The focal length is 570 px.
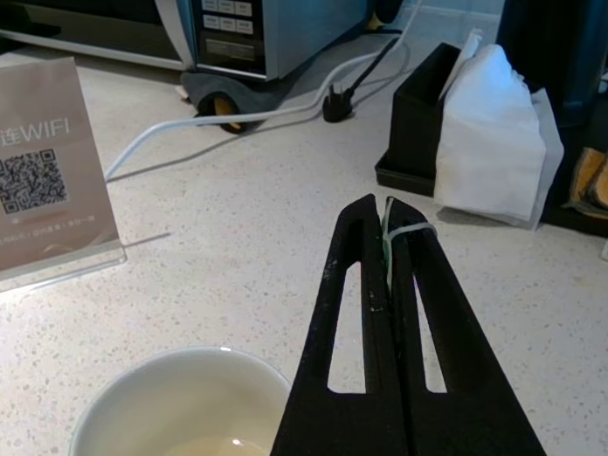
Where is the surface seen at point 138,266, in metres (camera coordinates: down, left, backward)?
(0.031, 0.129, -0.453)

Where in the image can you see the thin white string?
(402, 230)

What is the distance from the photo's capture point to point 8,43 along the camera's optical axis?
0.854 metres

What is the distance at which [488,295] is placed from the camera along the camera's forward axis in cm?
42.0

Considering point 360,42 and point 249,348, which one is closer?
point 249,348

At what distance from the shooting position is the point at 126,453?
243mm

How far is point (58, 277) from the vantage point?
0.441 meters

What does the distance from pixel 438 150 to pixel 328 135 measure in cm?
17.1

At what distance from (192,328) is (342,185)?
21.7 cm

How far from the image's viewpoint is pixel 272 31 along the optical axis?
64.8 cm

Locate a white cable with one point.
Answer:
(226, 119)

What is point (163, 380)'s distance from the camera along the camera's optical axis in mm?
252

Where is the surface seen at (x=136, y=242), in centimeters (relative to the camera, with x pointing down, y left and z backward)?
(1.2, 13.8, -47.8)

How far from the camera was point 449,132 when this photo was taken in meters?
0.478

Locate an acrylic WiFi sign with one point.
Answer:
(11, 169)

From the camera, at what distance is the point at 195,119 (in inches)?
22.90

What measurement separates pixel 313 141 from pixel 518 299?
290 millimetres

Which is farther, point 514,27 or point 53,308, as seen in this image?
point 514,27

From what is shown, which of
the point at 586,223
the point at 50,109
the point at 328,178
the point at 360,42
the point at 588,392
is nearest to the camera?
the point at 588,392

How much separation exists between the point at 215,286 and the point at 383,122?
0.318m
